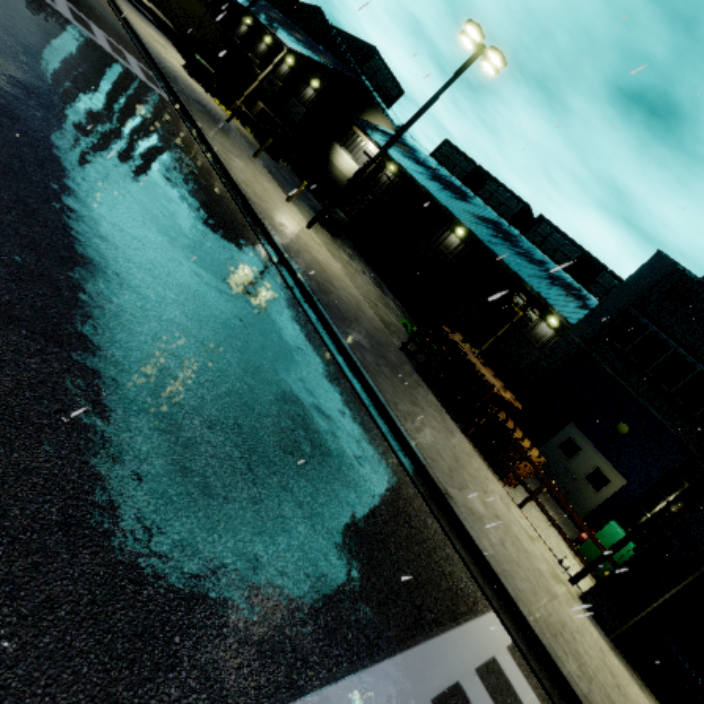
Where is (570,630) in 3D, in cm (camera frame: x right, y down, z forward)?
(424, 532, 981)

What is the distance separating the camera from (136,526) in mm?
4369

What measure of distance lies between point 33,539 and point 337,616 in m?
3.07

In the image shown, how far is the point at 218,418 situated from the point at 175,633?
109 inches

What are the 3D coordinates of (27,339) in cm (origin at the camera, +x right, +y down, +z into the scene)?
(-302, -14, 494)

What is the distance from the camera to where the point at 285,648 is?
465 cm

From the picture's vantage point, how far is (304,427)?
804 centimetres

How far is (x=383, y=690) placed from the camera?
5190 millimetres

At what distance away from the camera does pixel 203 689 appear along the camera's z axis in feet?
12.6

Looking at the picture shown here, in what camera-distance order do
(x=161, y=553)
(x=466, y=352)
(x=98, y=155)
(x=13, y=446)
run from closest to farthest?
(x=13, y=446)
(x=161, y=553)
(x=98, y=155)
(x=466, y=352)

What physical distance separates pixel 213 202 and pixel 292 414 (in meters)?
8.01

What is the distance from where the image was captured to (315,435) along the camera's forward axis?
813 cm

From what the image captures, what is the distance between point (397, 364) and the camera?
49.9ft

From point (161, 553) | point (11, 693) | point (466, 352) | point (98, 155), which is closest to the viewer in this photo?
point (11, 693)

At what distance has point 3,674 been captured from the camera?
303cm

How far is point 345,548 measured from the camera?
6.47 m

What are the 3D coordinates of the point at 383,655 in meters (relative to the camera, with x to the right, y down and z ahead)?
(0.36, 3.20, 5.56)

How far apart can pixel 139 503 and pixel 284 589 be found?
5.44 feet

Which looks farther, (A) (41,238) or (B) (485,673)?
(B) (485,673)

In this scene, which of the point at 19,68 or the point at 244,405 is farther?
the point at 19,68

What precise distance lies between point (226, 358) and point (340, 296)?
8698 mm

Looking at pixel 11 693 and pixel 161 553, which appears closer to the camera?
pixel 11 693

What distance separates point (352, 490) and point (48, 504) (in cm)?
450
